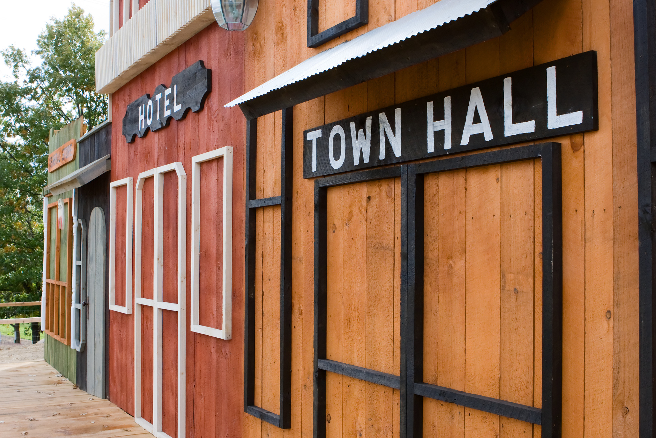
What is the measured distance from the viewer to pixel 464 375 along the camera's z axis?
265 centimetres

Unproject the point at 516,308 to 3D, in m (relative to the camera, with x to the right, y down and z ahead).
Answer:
(0.77, 0.37, 2.45)

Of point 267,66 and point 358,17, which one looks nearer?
point 358,17

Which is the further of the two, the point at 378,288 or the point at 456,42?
the point at 378,288

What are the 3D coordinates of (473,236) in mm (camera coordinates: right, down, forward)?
(641, 75, 2639)

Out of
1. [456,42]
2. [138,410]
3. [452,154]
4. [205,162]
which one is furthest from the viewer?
[138,410]

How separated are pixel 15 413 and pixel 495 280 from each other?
19.7ft

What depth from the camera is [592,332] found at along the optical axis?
219 cm

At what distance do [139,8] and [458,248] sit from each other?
5.56 meters

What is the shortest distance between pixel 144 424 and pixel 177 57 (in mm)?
3630

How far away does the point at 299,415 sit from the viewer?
3727mm

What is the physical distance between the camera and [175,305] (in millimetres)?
5355

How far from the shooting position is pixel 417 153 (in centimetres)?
288

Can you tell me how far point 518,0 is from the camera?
2.23 m

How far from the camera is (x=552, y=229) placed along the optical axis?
227 centimetres

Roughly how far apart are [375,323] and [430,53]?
1421mm

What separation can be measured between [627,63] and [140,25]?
5.36 metres

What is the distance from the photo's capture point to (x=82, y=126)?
29.0ft

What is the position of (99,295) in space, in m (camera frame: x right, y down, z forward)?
(-2.89, 0.96, 7.58)

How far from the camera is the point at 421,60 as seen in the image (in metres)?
2.47

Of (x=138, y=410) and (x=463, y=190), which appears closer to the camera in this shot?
(x=463, y=190)

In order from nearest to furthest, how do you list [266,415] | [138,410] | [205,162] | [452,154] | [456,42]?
[456,42], [452,154], [266,415], [205,162], [138,410]

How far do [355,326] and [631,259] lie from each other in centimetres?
158
